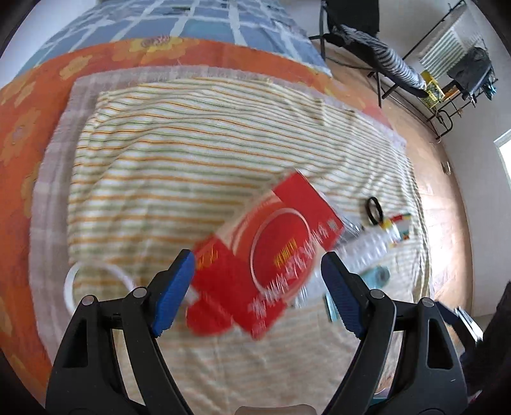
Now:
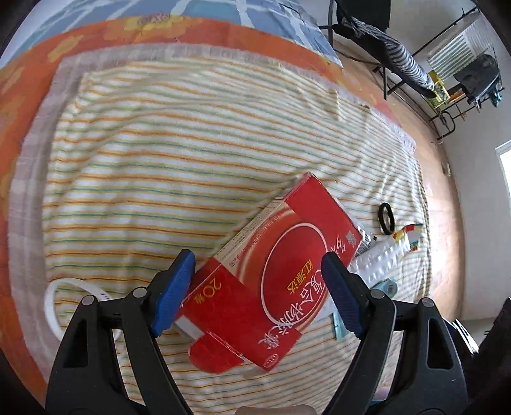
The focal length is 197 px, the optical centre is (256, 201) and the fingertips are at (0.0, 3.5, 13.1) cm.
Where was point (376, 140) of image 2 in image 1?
[362, 141]
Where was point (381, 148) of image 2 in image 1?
[367, 148]
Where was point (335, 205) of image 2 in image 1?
[318, 196]
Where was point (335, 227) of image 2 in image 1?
[318, 215]
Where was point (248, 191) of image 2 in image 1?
[243, 186]
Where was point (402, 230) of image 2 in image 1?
[390, 220]
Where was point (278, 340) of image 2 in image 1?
[267, 309]
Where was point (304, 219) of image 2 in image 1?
[289, 207]
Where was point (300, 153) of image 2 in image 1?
[287, 155]
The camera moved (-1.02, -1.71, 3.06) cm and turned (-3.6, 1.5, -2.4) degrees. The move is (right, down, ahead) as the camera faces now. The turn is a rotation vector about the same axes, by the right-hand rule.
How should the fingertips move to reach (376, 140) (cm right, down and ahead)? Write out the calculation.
In image 1: (362, 141)
Lens distortion: too large to triangulate
Depth by eye ≈ 25.5 cm
Right of the camera ≈ 18.8 cm
Down from the camera ≈ -9.5 cm
From the fingertips = (right, down, depth) - fingertips = (18.8, -9.5, 25.5) - (0.0, 3.5, 13.1) = (18.8, -13.0, 12.4) cm
Would closing now pinch that exact spot? no
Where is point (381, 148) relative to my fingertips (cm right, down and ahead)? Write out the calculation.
In image 1: (367, 148)
Lens distortion: too large to triangulate
Depth by eye ≈ 25.6 cm
Right of the camera ≈ 19.7 cm
Down from the camera ≈ -8.2 cm
From the fingertips = (right, down, depth) - fingertips = (19.7, -8.2, 25.6) - (0.0, 3.5, 13.1) = (19.7, -11.7, 12.5) cm
Would closing now pinch that exact spot? no
